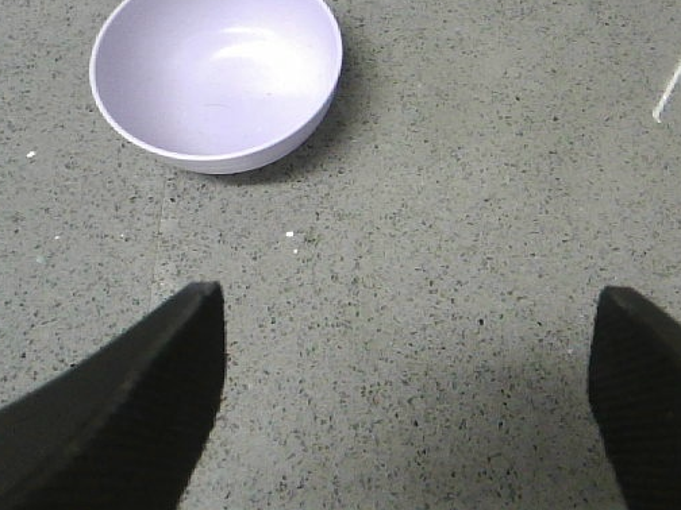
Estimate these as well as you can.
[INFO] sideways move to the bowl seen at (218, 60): 0.117 meters left
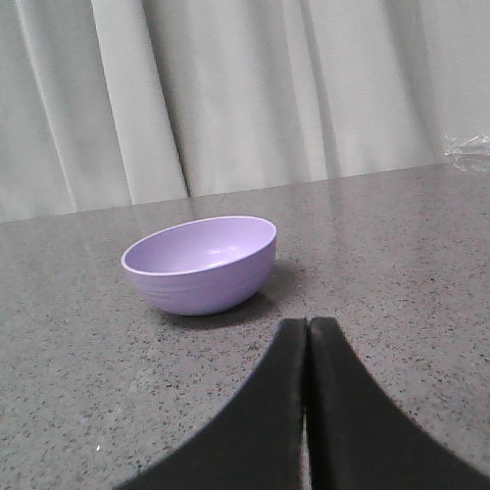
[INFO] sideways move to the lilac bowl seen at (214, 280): 0.069 meters left
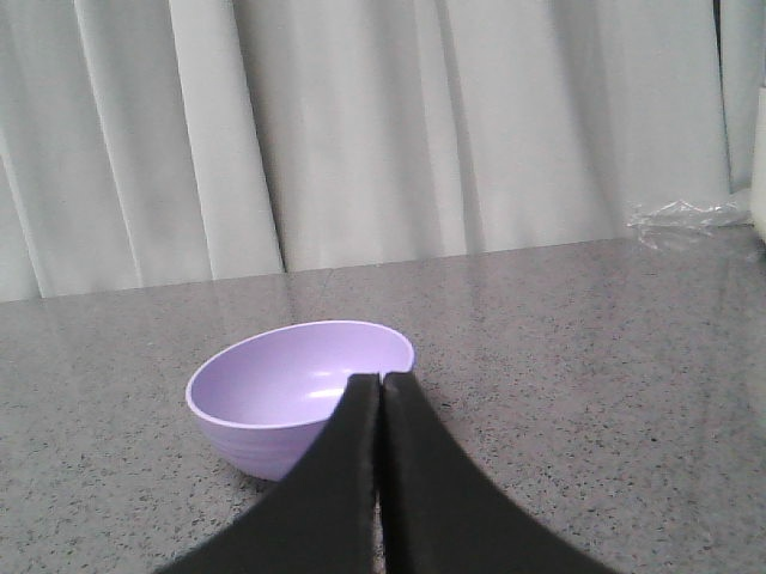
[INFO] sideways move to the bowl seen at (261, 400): 0.076 meters left
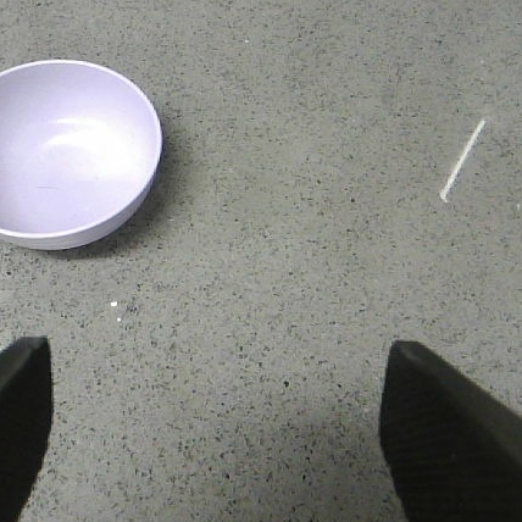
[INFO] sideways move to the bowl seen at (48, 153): 0.116 meters left
